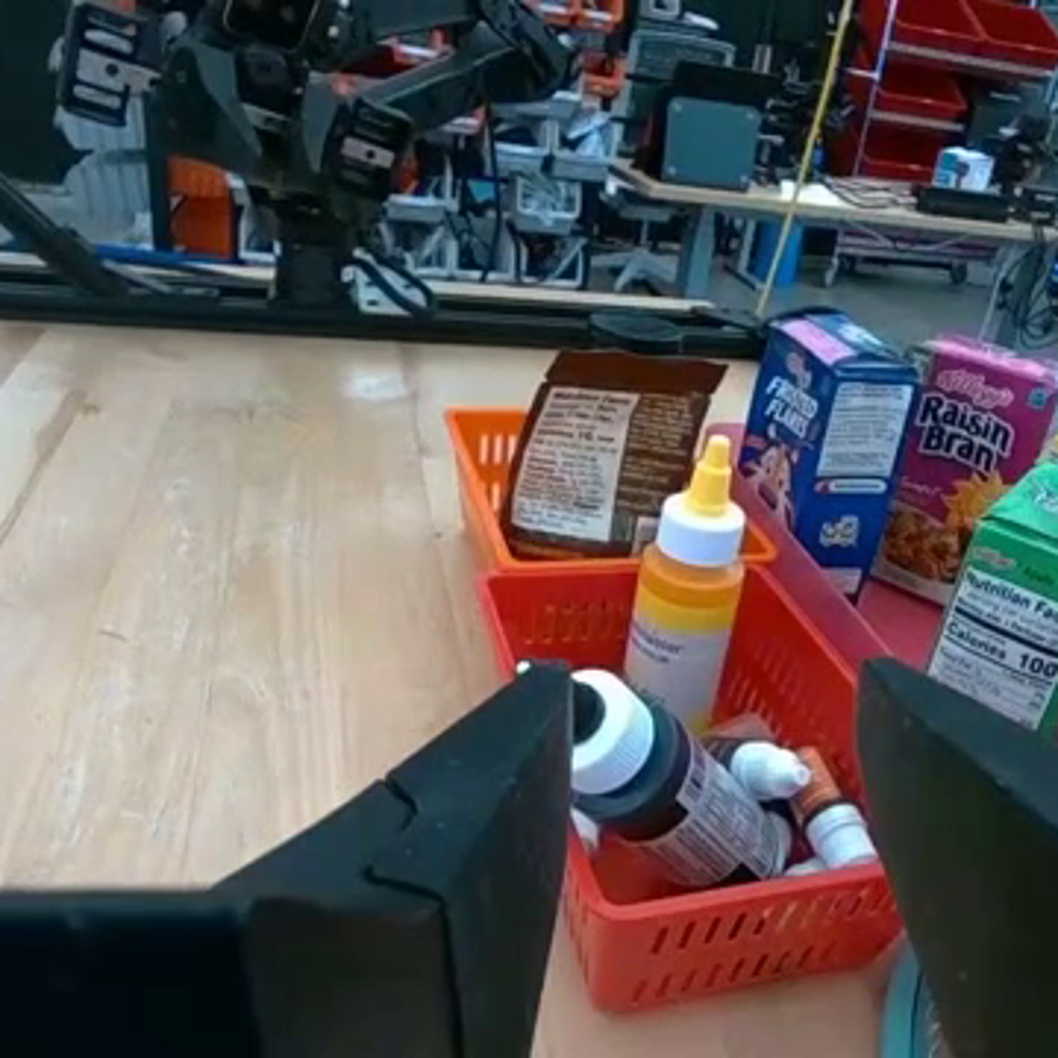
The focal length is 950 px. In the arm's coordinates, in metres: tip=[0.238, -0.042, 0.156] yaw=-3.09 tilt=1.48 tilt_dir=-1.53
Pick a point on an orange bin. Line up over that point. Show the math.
Orange bin: pixel (486, 427)
Spot straight below the gripper: below the image
Error right in the image ~ -0.065 m
Error up in the image ~ 0.357 m
Image right, in the arm's axes = (cos(yaw), sin(yaw)) = (cos(-3.09), sin(-3.09)) = (-0.999, -0.052)
Image up, in the arm's axes = (-sin(yaw), cos(yaw)) = (0.052, -0.999)
Move = error right * image right + error up * image up = -0.065 * (-0.999, -0.052) + 0.357 * (0.052, -0.999) = (0.083, -0.353) m
Goal = tip + move = (0.238, -0.042) + (0.083, -0.353) = (0.321, -0.395) m
Distance to move = sqrt(0.083**2 + (-0.353)**2) = 0.363 m
Lined up already (within 0.02 m)? 0.363 >= 0.02, so no
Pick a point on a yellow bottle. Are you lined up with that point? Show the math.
Yellow bottle: pixel (677, 636)
Spot straight below the gripper: below the image
Error right in the image ~ 0.021 m
Error up in the image ~ 0.178 m
Image right, in the arm's axes = (cos(yaw), sin(yaw)) = (cos(-3.09), sin(-3.09)) = (-0.999, -0.052)
Image up, in the arm's axes = (-sin(yaw), cos(yaw)) = (0.052, -0.999)
Move = error right * image right + error up * image up = 0.021 * (-0.999, -0.052) + 0.178 * (0.052, -0.999) = (-0.012, -0.179) m
Goal = tip + move = (0.238, -0.042) + (-0.012, -0.179) = (0.226, -0.221) m
Distance to move = sqrt((-0.012)**2 + (-0.179)**2) = 0.179 m
Lined up (within 0.02 m)? 0.179 >= 0.02, so no
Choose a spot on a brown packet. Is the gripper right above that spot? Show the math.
Brown packet: pixel (618, 412)
Spot straight below the gripper: below the image
Error right in the image ~ -0.005 m
Error up in the image ~ 0.262 m
Image right, in the arm's axes = (cos(yaw), sin(yaw)) = (cos(-3.09), sin(-3.09)) = (-0.999, -0.052)
Image up, in the arm's axes = (-sin(yaw), cos(yaw)) = (0.052, -0.999)
Move = error right * image right + error up * image up = -0.005 * (-0.999, -0.052) + 0.262 * (0.052, -0.999) = (0.019, -0.261) m
Goal = tip + move = (0.238, -0.042) + (0.019, -0.261) = (0.257, -0.303) m
Distance to move = sqrt(0.019**2 + (-0.261)**2) = 0.262 m
Lined up (within 0.02 m)? 0.262 >= 0.02, so no
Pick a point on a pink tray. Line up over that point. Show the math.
Pink tray: pixel (859, 627)
Spot straight below the gripper: below the image
Error right in the image ~ 0.081 m
Error up in the image ~ 0.181 m
Image right, in the arm's axes = (cos(yaw), sin(yaw)) = (cos(-3.09), sin(-3.09)) = (-0.999, -0.052)
Image up, in the arm's axes = (-sin(yaw), cos(yaw)) = (0.052, -0.999)
Move = error right * image right + error up * image up = 0.081 * (-0.999, -0.052) + 0.181 * (0.052, -0.999) = (-0.072, -0.185) m
Goal = tip + move = (0.238, -0.042) + (-0.072, -0.185) = (0.166, -0.227) m
Distance to move = sqrt((-0.072)**2 + (-0.185)**2) = 0.199 m
Lined up already (within 0.02 m)? 0.199 >= 0.02, so no
